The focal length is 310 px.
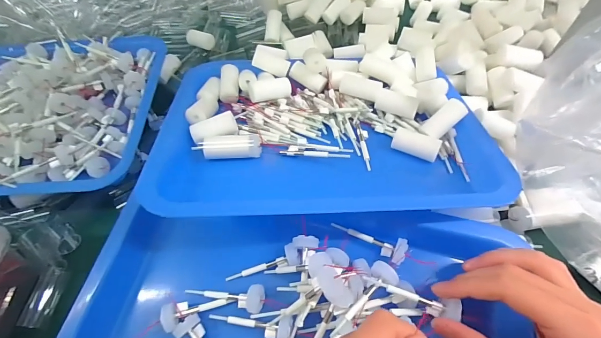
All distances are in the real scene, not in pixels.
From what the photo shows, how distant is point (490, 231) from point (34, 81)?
46.2 cm

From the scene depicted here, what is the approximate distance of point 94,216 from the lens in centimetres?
32.5

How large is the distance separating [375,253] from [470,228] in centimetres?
7.5

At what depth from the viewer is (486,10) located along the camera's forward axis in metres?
0.419

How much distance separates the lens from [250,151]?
0.272 meters

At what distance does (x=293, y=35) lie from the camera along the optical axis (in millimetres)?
434

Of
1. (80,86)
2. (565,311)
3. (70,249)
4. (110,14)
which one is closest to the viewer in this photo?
(565,311)

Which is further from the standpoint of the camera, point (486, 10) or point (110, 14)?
point (110, 14)

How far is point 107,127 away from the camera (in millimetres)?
336

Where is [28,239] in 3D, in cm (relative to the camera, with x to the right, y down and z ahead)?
(-26.3, 6.8, 30.1)

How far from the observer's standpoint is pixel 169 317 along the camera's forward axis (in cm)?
24.2

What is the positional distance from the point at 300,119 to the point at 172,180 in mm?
132

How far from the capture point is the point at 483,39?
0.387m

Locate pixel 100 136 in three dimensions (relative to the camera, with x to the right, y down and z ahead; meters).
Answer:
(-0.213, -0.035, 0.332)

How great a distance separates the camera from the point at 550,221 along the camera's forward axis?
252 mm

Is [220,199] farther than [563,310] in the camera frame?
Yes

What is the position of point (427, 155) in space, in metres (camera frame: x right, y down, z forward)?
(0.114, -0.012, 0.280)

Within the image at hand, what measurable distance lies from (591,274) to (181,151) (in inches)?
13.52

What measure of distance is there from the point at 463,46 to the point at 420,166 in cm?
16.9

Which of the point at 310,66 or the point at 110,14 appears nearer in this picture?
the point at 310,66

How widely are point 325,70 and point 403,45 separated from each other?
0.422ft

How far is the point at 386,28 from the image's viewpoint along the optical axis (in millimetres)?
423

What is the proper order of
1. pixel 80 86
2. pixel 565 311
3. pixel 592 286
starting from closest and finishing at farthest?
pixel 565 311, pixel 592 286, pixel 80 86
